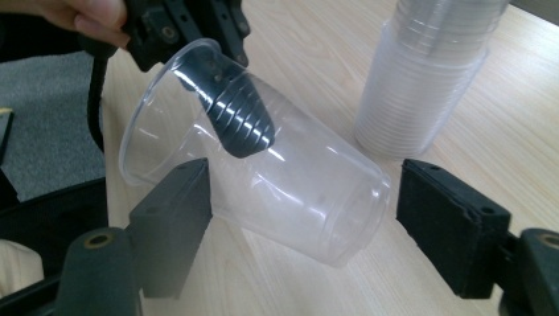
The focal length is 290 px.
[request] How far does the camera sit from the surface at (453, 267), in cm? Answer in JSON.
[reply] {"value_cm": 7.6}
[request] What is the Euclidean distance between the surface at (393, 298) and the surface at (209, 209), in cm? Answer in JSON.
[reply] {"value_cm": 14.1}
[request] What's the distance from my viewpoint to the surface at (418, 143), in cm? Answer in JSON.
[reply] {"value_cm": 23.3}
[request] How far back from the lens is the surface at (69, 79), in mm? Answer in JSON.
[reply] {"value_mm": 1318}
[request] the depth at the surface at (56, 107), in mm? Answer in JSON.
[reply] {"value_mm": 1197}
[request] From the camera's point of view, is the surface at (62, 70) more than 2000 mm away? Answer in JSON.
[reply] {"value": false}
